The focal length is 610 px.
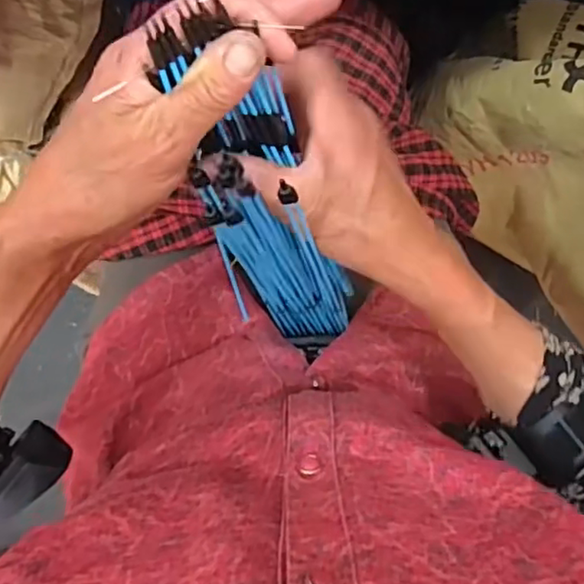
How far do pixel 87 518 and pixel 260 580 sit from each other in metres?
0.088

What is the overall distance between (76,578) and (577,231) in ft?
2.308

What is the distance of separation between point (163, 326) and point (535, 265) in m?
0.567

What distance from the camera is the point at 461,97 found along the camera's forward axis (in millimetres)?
785

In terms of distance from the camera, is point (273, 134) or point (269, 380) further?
point (269, 380)

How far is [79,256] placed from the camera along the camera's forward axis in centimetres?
29.0

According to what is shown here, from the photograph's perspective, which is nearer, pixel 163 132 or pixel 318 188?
pixel 163 132

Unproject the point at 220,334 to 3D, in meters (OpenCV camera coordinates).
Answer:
(-0.056, 0.032, 0.527)

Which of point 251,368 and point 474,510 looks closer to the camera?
point 474,510

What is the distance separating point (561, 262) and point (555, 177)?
0.377 ft

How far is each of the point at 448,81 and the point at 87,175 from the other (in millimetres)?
686

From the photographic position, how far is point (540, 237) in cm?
83.3

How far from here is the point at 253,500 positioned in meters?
0.289

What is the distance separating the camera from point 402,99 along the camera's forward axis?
21.54 inches

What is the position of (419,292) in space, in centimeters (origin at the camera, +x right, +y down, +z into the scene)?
(6.7, -0.1, 31.5)

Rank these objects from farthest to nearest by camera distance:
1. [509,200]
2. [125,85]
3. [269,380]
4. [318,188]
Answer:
1. [509,200]
2. [269,380]
3. [318,188]
4. [125,85]

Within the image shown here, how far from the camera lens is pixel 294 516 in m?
0.275

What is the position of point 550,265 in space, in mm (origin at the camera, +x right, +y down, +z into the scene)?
(359, -38, 819)

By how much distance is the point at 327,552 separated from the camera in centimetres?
25.0

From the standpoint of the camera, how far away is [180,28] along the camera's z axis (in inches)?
9.79

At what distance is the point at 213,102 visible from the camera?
10.10 inches

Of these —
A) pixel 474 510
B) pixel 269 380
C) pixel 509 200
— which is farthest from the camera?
pixel 509 200

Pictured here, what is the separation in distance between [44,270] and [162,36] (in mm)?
115
